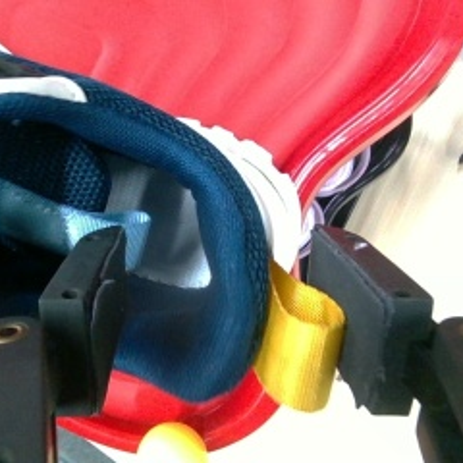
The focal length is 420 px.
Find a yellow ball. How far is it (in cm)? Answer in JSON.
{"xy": [172, 444], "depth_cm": 17.6}
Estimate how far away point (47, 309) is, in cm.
7.1
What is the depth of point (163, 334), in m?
0.10
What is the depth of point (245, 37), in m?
0.18
